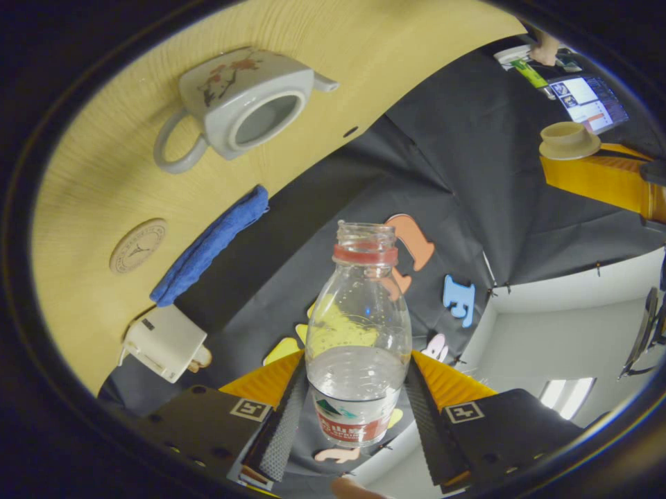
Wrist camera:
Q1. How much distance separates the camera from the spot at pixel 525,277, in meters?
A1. It's 1.157 meters away.

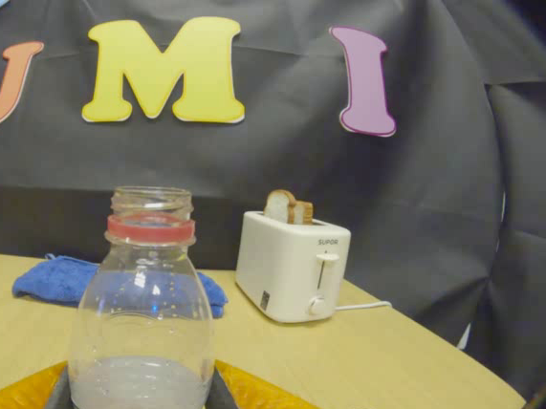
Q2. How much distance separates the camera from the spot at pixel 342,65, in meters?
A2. It's 0.650 meters away.

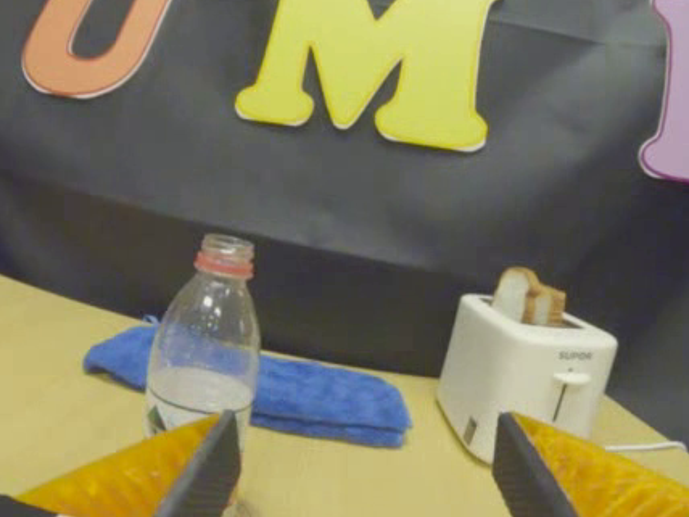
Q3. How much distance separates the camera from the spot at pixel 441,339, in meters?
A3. It's 0.701 meters away.

